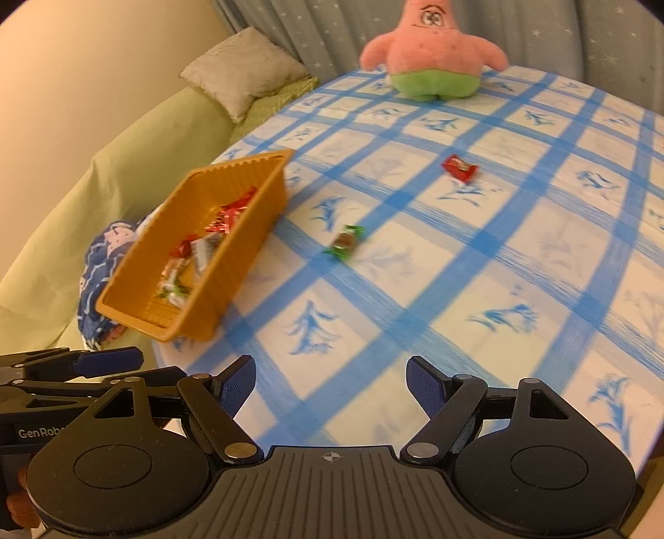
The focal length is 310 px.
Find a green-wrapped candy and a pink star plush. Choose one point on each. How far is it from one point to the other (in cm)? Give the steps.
Green-wrapped candy: pixel (344, 243), depth: about 30.4 cm
Pink star plush: pixel (434, 49), depth: about 34.8 cm
Offset across the image: about 34.6 cm
Depth offset = 34.8 - 30.4 = 4.4 cm
Straight-line distance = sqrt(offset across the image^2 + depth offset^2) = sqrt(34.6^2 + 4.4^2) = 34.9 cm
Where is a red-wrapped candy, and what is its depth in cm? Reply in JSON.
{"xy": [460, 167], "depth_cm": 30.9}
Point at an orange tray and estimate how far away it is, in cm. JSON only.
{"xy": [248, 231], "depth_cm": 32.4}
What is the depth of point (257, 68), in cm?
105.6
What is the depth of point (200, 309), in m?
0.274
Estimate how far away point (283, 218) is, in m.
0.387
